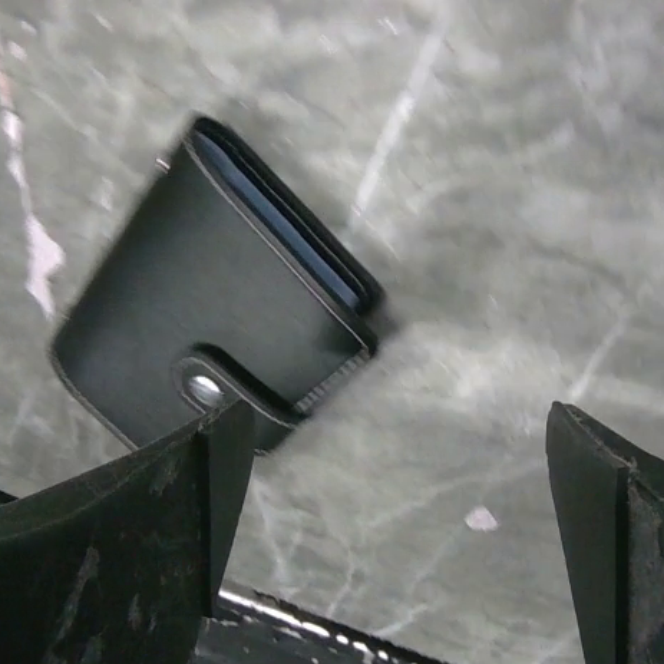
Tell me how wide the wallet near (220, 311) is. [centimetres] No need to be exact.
8 centimeters
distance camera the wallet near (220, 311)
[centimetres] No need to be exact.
18 centimeters
